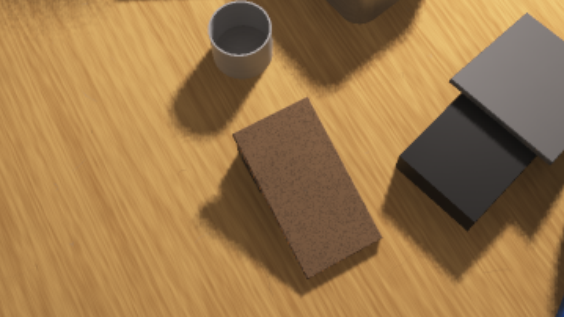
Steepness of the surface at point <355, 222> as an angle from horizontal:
15°
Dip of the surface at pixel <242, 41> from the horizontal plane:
0°
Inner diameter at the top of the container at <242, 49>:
39 mm
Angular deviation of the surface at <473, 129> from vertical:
90°
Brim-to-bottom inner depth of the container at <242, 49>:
31 mm
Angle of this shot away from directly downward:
20°
